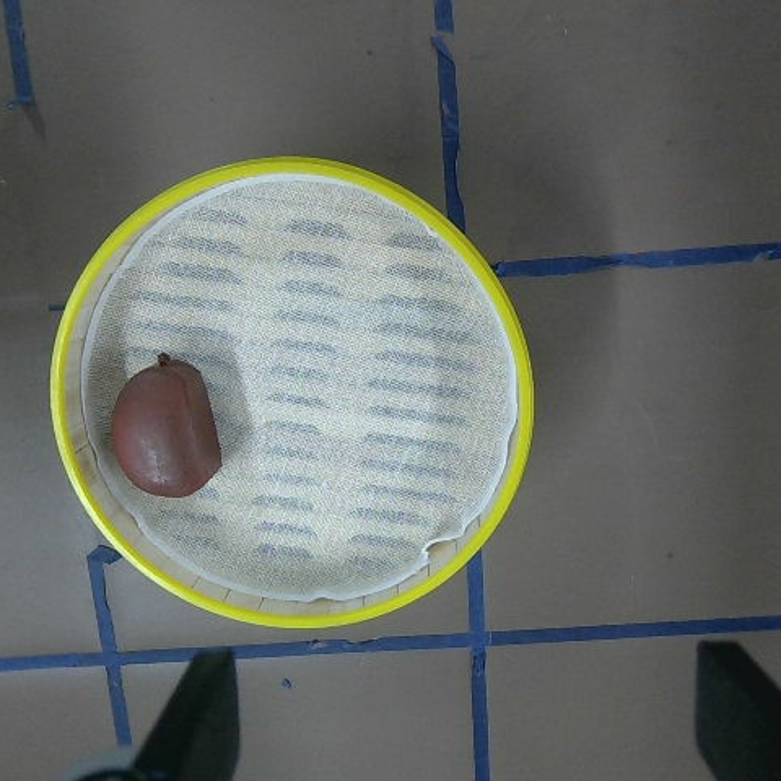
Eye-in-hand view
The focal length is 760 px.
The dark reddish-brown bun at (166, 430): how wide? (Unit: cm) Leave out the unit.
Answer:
4.6
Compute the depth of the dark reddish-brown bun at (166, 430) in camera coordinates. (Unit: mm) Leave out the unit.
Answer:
349
